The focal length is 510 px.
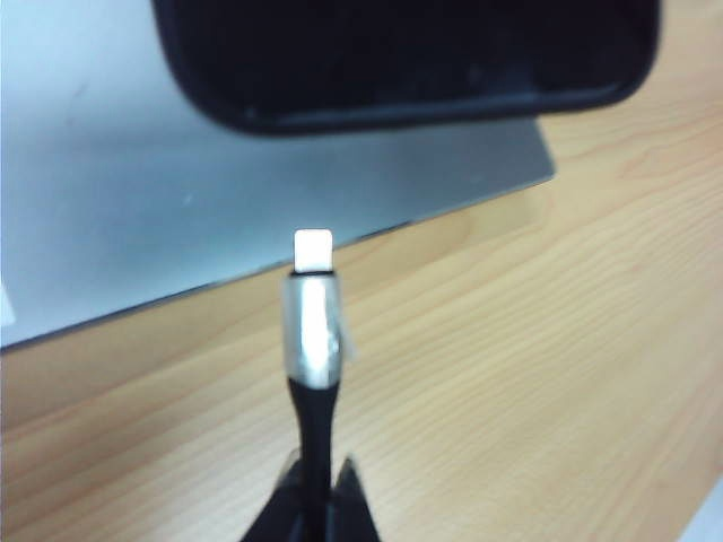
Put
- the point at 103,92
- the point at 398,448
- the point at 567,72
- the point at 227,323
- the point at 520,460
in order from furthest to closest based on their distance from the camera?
the point at 520,460, the point at 398,448, the point at 227,323, the point at 103,92, the point at 567,72

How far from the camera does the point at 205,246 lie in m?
0.143

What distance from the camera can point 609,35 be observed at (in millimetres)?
82

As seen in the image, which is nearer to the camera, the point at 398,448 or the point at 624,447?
the point at 398,448

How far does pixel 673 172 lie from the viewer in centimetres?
36.9

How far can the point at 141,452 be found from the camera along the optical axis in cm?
14.0

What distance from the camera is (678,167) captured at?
1.228 ft

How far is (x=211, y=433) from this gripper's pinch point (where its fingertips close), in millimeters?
68

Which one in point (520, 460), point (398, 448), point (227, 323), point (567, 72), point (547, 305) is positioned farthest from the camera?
point (547, 305)

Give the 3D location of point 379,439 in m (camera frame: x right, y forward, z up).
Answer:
(0.003, 0.182, -0.059)

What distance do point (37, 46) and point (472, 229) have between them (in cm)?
17.3

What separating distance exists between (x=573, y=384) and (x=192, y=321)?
182 millimetres

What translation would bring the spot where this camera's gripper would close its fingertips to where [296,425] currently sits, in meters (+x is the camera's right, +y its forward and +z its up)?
(-0.015, 0.071, -0.012)

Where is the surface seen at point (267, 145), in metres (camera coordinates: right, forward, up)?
(-0.033, 0.163, 0.040)

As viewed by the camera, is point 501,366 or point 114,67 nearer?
point 114,67

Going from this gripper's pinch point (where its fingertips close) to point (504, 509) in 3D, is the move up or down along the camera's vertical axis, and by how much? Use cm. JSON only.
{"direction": "down", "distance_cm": 5.7}

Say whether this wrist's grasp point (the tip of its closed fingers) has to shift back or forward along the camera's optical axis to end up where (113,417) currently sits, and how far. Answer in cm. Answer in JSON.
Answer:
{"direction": "forward", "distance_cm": 4.3}

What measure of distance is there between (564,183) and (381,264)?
142 mm

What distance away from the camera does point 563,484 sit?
228 millimetres

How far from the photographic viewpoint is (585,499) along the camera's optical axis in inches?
9.20

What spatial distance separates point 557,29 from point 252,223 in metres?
0.101

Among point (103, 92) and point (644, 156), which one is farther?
point (644, 156)

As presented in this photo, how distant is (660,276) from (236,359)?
275mm

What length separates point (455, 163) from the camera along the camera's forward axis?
0.212m

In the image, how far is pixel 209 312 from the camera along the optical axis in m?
0.159

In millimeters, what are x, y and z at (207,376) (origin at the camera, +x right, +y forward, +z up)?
(-49, 155, -31)

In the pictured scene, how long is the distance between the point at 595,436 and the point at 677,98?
11.70 inches
